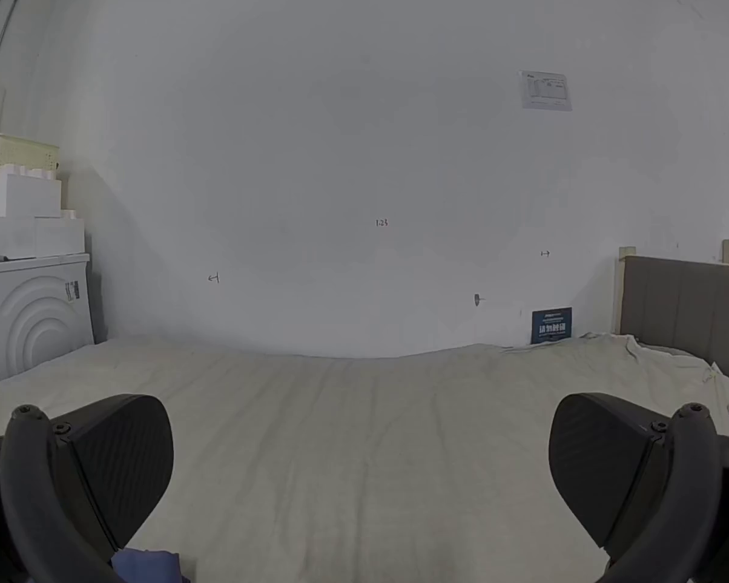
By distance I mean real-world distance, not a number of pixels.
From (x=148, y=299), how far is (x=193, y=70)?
985mm

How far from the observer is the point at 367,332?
123.0 cm

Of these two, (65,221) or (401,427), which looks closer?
(401,427)

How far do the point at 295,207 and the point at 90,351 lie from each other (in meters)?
0.940

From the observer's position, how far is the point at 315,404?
2.706 feet

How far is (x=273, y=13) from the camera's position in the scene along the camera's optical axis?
40.74 inches

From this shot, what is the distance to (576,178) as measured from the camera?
110.1 centimetres

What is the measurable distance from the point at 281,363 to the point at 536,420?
76.8cm

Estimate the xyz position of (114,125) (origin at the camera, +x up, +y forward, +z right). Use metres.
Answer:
(0.697, 1.150, -1.143)

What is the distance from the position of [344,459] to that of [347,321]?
0.658 m

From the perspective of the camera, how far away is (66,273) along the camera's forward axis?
102.6cm

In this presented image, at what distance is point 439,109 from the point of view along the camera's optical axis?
108.6 cm

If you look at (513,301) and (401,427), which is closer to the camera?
(401,427)

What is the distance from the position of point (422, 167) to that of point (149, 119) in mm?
1161

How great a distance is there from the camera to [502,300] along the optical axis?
119.2 cm

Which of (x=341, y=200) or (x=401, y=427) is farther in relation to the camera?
(x=341, y=200)

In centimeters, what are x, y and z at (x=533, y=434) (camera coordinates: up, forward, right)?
(-30.6, 62.2, 34.0)

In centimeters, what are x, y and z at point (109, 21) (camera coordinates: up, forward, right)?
(132.0, 104.8, -135.7)

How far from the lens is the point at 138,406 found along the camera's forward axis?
73 mm

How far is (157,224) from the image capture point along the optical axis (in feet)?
3.986

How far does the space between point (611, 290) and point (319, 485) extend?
4.187 feet
